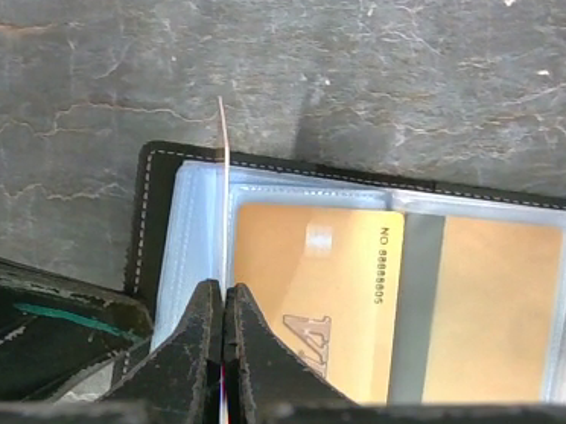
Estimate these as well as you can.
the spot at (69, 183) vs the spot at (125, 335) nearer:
the spot at (125, 335)
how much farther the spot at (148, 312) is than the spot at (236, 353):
3.3 in
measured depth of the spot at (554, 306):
7.9 in
